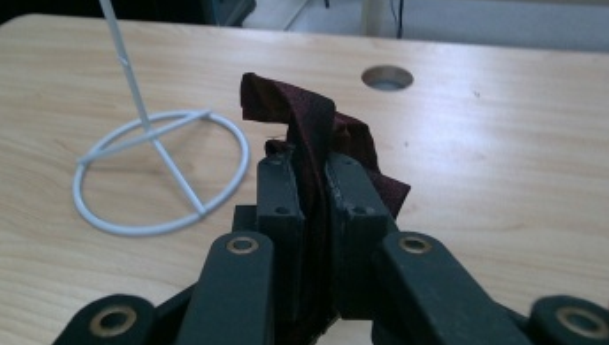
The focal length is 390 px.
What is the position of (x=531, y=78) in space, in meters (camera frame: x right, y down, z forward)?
(0.212, -0.088, 0.373)

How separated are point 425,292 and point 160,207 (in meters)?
0.237

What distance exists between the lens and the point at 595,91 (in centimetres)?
35.5

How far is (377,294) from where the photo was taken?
0.259 ft

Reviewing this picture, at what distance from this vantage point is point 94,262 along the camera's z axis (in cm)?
23.4

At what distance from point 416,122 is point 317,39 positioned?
0.584 feet

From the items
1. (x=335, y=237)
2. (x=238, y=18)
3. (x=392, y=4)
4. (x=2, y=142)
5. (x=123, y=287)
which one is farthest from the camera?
(x=238, y=18)

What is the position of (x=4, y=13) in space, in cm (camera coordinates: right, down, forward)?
(-85.0, -45.2, 101.4)

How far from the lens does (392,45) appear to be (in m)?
0.429

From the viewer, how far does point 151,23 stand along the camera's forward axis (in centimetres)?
49.8

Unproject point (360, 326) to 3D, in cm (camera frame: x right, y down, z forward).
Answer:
(2.9, 8.1, 20.7)

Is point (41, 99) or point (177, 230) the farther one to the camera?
point (41, 99)

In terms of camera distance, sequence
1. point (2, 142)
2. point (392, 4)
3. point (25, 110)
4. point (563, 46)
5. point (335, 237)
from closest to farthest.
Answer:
point (335, 237) < point (2, 142) < point (25, 110) < point (392, 4) < point (563, 46)

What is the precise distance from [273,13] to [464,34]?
1037 millimetres

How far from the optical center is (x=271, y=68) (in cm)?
39.9

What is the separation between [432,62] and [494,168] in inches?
6.12

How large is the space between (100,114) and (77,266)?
17.2cm

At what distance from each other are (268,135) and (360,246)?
250mm

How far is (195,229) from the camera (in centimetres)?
25.2

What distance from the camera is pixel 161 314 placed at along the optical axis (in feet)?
0.207

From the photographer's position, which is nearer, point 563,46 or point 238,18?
point 563,46

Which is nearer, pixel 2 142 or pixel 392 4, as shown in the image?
pixel 2 142

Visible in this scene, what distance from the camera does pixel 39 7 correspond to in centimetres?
109.9
